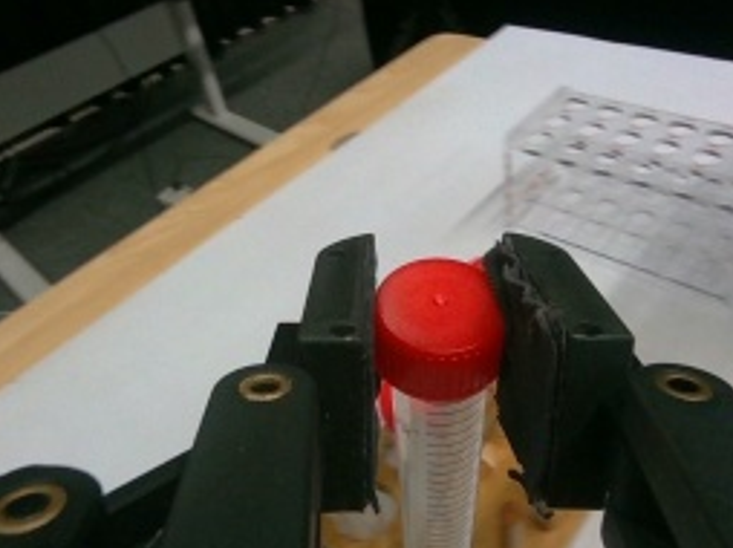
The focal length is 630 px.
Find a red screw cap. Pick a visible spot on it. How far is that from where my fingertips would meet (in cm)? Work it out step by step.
Where the fingertips would meet: pixel (431, 310), depth ≈ 11.4 cm
Red screw cap: pixel (440, 330), depth ≈ 9.3 cm
Ahead = object depth - fingertip depth = 9.3 - 11.4 = -2.1 cm
Right of the fingertips ≈ 0.0 cm
Down from the fingertips ≈ 0.2 cm
Distance = √(ahead² + right² + down²) = √((-2.1)² + 0.0² + 0.2²) = 2.1 cm
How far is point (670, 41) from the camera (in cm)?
103.2
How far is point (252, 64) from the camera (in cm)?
225.4
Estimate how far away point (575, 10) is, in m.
1.154
